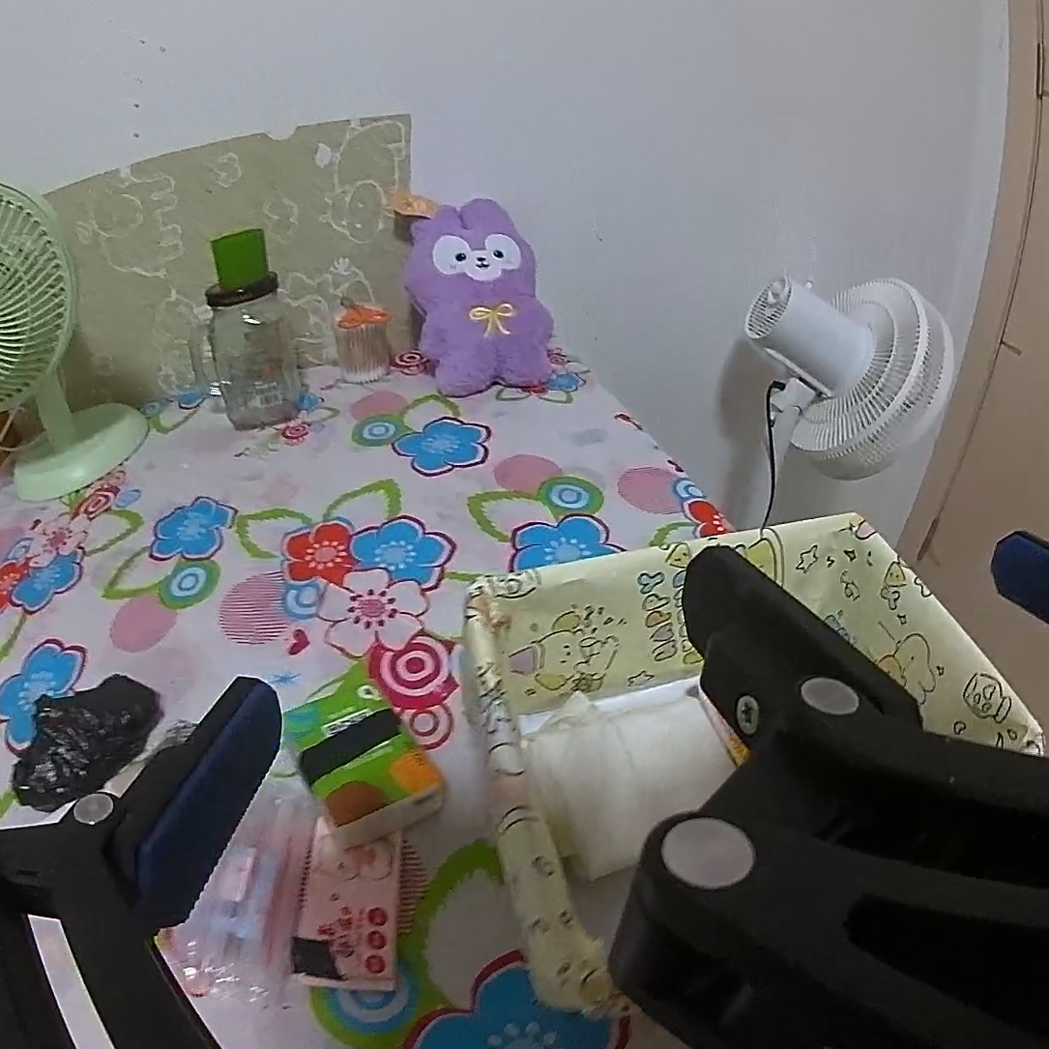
The physical width of the purple plush near (x=487, y=328) comes out to 118 mm.
From the camera's viewpoint, the closer of the white roll near (x=611, y=773) and the purple plush near (x=487, y=328) is the white roll.
A string stretched from the purple plush near (x=487, y=328) to the white roll near (x=611, y=773) would measure 437 mm.
